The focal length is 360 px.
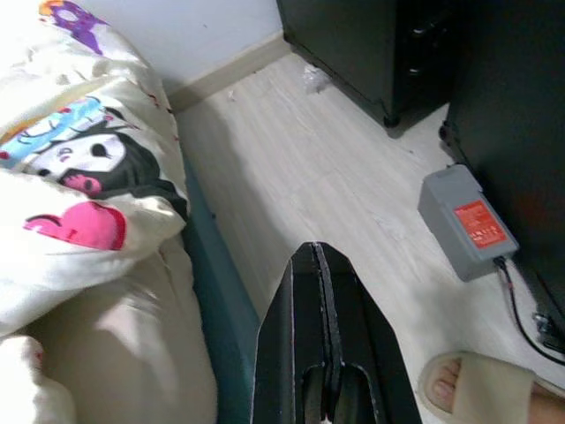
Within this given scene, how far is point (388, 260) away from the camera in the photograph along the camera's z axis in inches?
28.70

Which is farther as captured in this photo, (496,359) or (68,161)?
(496,359)

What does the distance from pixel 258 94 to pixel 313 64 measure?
186 mm

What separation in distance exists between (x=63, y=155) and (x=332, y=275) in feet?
1.447

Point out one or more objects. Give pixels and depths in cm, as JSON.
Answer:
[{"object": "slipper", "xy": [476, 392], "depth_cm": 55.3}, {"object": "grey power adapter", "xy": [463, 221], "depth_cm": 61.0}]

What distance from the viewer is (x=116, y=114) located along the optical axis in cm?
48.8

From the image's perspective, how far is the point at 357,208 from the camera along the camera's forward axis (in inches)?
31.90

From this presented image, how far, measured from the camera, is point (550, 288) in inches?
21.37

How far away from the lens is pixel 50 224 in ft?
0.885

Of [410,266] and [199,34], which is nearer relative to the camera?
[410,266]

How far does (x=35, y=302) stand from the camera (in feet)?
0.921

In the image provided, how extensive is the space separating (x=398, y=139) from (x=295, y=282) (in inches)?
34.21

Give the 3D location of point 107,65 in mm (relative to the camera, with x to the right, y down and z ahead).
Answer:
(-291, -234, 592)

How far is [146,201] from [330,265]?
0.339m

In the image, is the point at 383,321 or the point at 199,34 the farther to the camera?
the point at 199,34

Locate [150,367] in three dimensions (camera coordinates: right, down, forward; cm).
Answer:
(-12.1, 14.7, 32.7)

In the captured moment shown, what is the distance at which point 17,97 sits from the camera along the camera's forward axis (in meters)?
0.497

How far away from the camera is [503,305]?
63.7cm
